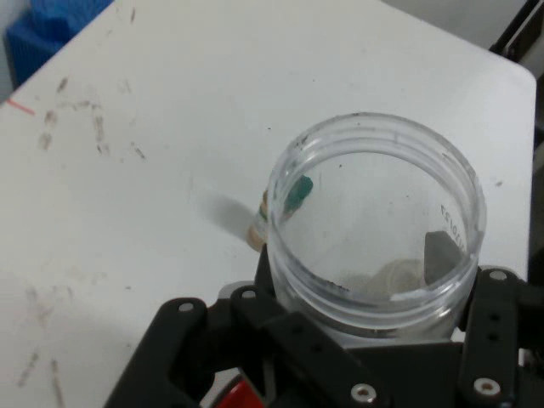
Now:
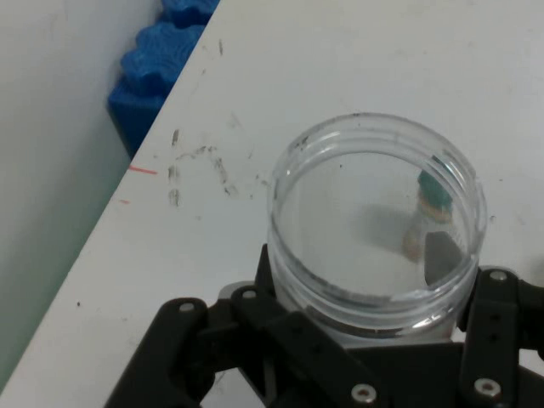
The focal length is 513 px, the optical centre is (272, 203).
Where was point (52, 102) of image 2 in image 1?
out of view
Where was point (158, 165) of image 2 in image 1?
[37, 106]
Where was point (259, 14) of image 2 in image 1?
out of view
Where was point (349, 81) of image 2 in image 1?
[242, 84]
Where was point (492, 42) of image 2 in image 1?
[370, 88]
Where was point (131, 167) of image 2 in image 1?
[9, 101]
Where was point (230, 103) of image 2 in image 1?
[127, 69]
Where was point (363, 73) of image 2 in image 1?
[256, 81]
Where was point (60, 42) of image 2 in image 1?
out of view
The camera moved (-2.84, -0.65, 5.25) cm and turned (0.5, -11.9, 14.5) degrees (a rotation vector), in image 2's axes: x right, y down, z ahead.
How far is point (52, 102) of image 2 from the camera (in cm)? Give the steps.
In image 1: out of view, so can't triangulate
Depth by eye ≈ 60.4 cm
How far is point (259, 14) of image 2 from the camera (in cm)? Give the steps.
In image 1: out of view, so can't triangulate
Depth by eye ≈ 66.0 cm
